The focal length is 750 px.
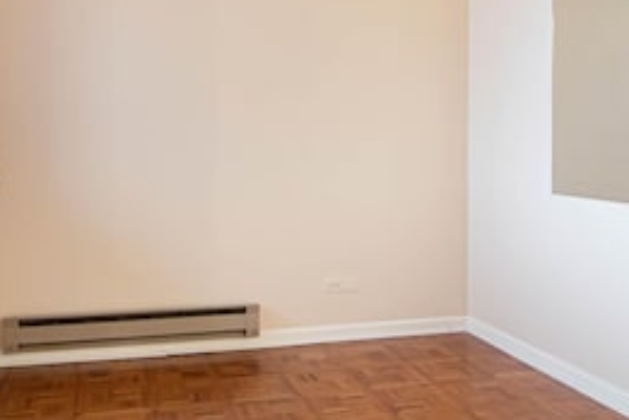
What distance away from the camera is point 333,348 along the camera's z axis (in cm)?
420

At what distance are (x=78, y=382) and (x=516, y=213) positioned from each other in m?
2.38

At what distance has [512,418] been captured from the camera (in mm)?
3261

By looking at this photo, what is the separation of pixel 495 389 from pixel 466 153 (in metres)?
1.46

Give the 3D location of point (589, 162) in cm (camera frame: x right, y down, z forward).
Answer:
(130, -24, 362)

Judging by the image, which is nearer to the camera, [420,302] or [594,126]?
[594,126]

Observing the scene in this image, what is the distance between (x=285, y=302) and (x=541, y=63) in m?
1.87

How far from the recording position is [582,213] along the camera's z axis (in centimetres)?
358

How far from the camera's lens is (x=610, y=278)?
3.42 m

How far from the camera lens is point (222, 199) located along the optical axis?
406 centimetres

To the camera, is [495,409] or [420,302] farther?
[420,302]

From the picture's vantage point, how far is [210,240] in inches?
160

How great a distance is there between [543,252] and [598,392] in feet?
2.32

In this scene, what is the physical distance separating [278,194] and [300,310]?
2.17ft

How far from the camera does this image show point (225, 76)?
3.99m

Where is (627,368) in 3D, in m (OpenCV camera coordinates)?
(1.33, 0.66, 3.34)

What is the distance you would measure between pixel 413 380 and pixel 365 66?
5.63ft

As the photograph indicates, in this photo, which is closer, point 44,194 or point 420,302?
point 44,194

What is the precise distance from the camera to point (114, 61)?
3806 millimetres

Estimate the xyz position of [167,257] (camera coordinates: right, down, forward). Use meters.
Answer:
(-0.79, 0.24, 4.00)

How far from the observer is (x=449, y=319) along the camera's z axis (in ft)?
14.9
